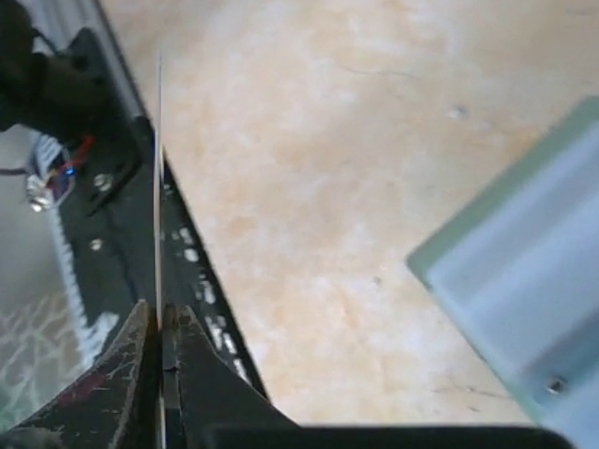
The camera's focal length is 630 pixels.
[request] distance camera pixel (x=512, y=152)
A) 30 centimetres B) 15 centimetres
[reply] A) 30 centimetres
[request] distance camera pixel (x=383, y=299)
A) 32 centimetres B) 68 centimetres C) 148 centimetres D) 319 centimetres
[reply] A) 32 centimetres
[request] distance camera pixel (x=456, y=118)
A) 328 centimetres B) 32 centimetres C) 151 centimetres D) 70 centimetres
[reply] B) 32 centimetres
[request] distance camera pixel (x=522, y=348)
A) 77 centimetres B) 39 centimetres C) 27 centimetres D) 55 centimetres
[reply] C) 27 centimetres
